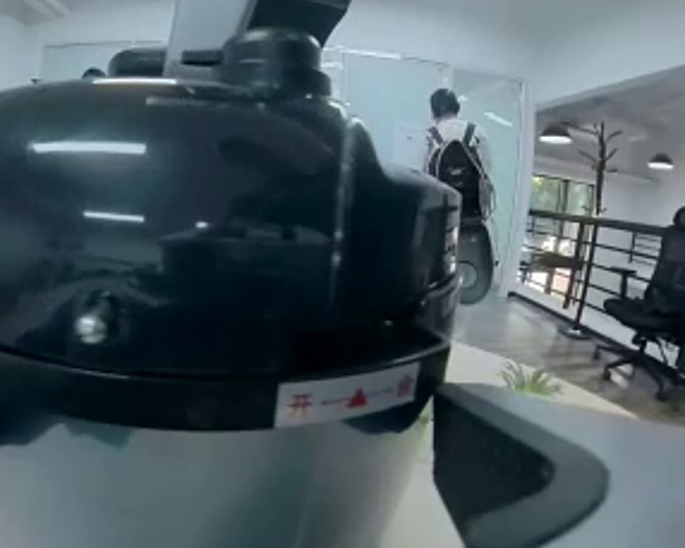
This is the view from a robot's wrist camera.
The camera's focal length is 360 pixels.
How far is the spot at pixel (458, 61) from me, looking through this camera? That's 3.774 m.
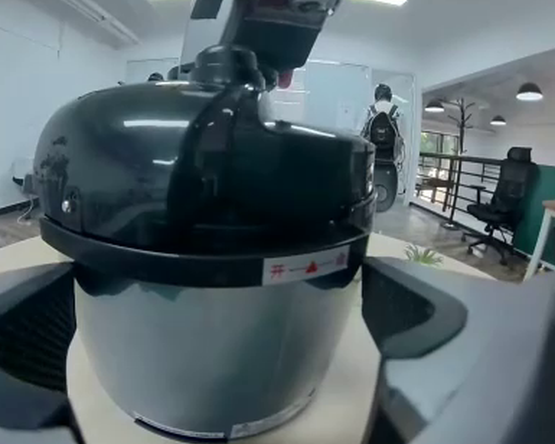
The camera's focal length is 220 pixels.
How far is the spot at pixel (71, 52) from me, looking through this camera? That's 1.615 m.
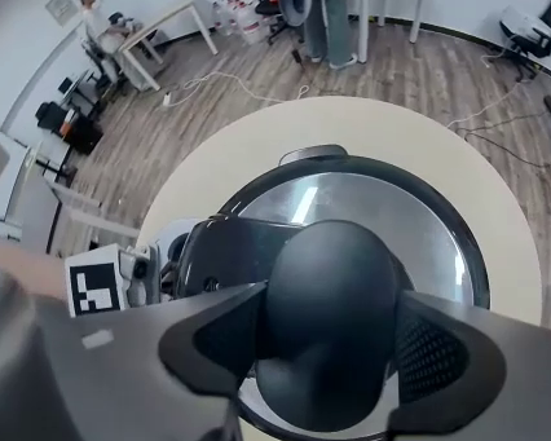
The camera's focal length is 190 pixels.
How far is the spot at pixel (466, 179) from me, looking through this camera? That's 0.288 m.
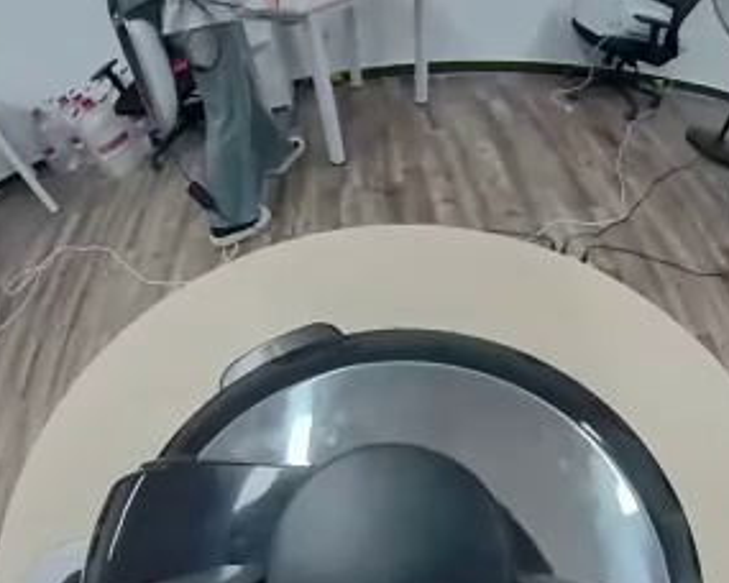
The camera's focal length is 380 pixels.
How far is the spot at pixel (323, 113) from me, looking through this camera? That's 1.894 m.
